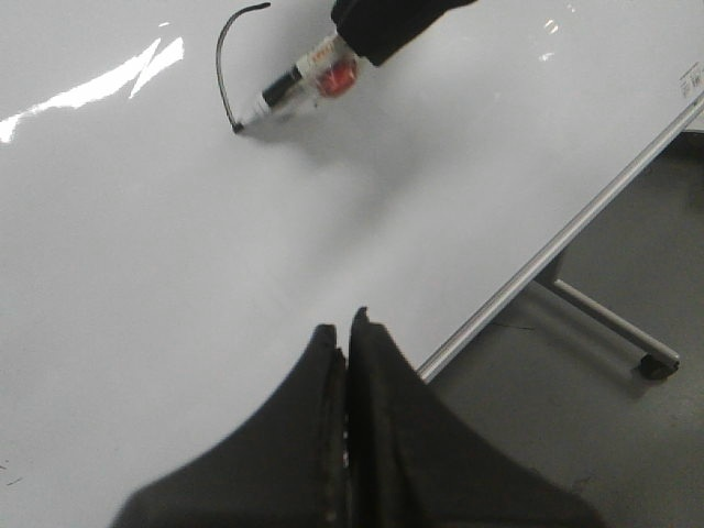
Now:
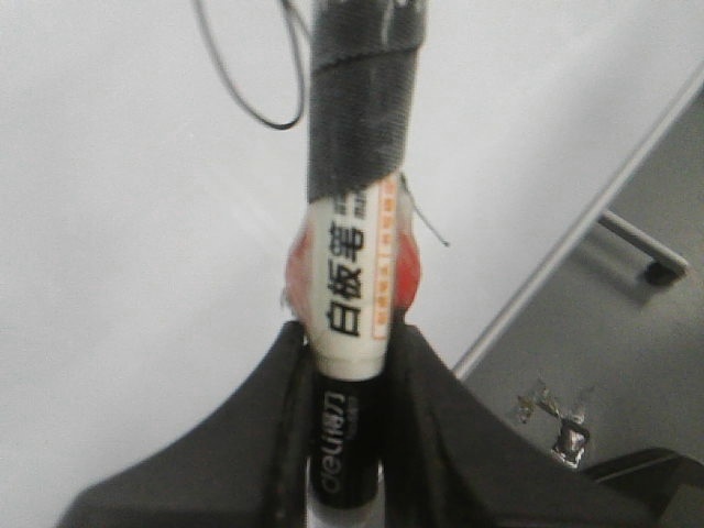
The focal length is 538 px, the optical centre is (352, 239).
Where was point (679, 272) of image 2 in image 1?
[672, 366]
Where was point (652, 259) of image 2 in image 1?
[644, 351]
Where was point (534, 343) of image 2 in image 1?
[528, 432]
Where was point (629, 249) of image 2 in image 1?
[622, 342]
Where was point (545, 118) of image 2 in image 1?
[481, 174]
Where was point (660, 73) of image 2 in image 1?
[588, 149]
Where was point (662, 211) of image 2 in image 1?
[654, 308]
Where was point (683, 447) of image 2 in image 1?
out of view
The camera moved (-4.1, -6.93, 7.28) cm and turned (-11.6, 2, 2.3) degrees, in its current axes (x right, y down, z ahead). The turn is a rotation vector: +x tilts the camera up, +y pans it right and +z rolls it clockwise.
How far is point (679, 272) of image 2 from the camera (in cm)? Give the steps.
In image 1: (672, 366)
Lens distortion: small
Without the rotation = (672, 366) rotated by (11.6, -2, -2.3) degrees = (642, 242)
Disparity in x = 642 - 679 = -37 px
Pixels from centre = 642 - 352 = 290 px
Depth = (focal length · move right - pixels from centre · move ahead) / disparity = (538 · (-4.1) - 290 · 7.28) / (-37) = (-2205.8 - 2111.2) / (-37) = -4317 / (-37) = 116.7 cm
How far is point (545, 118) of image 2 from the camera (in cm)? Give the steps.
In image 1: (481, 174)
Lens distortion: small
Without the rotation = (481, 174) rotated by (11.6, -2, -2.3) degrees = (462, 55)
Disparity in x = 462 - 545 = -83 px
Pixels from centre = 462 - 352 = 110 px
Depth = (focal length · move right - pixels from centre · move ahead) / disparity = (538 · (-4.1) - 110 · 7.28) / (-83) = (-2205.8 - 800.8) / (-83) = -3006.6 / (-83) = 36.2 cm
